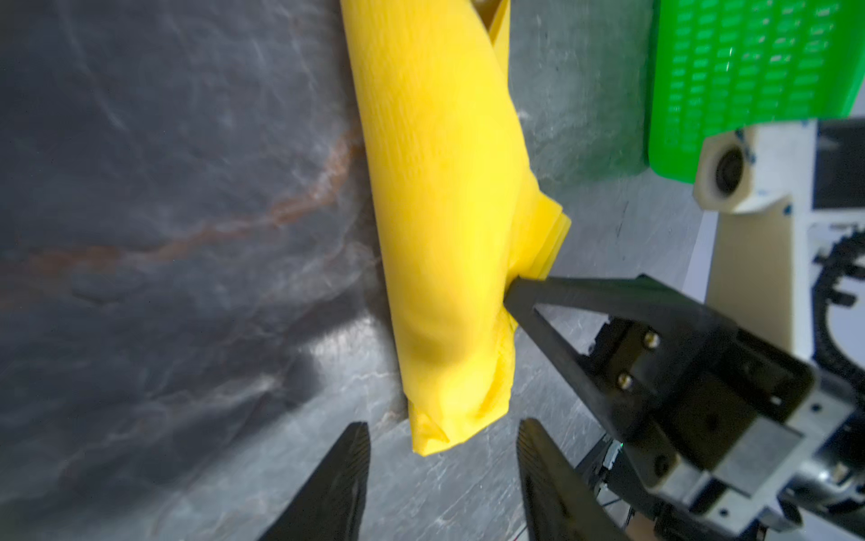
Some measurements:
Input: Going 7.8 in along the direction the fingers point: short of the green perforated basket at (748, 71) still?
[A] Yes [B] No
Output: [B]
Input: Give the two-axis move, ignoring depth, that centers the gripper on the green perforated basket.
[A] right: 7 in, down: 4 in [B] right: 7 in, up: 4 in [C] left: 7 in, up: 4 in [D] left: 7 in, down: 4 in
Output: [B]
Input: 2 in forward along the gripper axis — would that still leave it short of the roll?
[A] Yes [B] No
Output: [B]
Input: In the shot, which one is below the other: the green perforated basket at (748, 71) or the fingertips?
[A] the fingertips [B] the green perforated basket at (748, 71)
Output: [A]
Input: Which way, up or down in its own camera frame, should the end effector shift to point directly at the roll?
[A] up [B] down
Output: [A]
